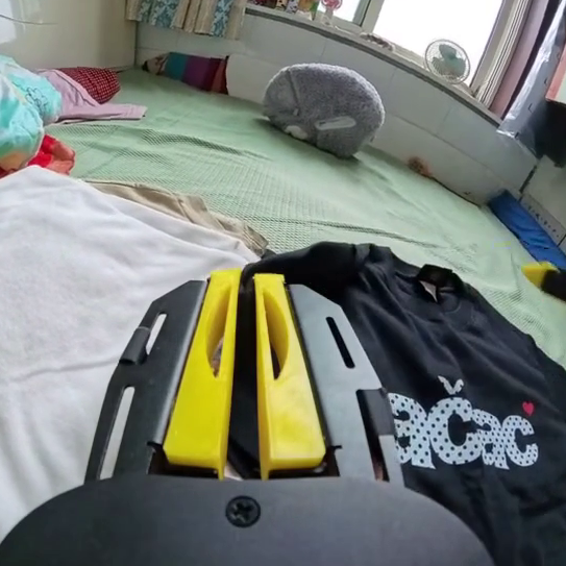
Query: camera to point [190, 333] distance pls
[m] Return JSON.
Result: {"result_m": 0.087}
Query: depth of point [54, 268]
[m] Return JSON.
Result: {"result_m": 0.147}
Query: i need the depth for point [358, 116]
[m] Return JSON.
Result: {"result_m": 0.897}
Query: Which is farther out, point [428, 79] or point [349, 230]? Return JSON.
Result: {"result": "point [428, 79]"}
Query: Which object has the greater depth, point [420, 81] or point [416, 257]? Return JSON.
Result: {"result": "point [420, 81]"}
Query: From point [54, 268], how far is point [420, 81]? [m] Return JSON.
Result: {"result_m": 1.630}
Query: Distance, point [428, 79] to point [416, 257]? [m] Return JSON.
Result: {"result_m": 1.185}
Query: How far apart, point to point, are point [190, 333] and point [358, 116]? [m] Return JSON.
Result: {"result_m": 1.039}
